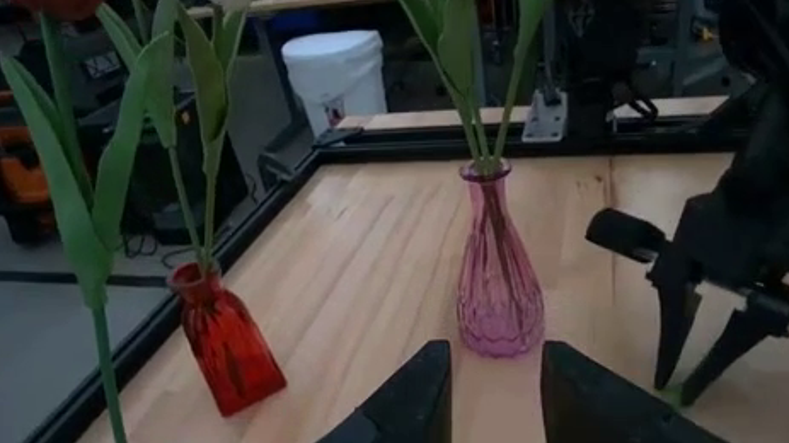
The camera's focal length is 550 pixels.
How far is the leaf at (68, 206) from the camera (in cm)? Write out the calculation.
Actual span ≈ 9.6 cm
Endpoints: (8, 58), (105, 297)
Apparent span = sqrt((105 - 8)^2 + (297 - 58)^2) = 258 px
Depth = focal length * actual span / apparent span = 550 * 9.6 / 258 = 20.5 cm
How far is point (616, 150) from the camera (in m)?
0.673
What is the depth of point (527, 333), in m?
0.417
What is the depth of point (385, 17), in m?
2.977
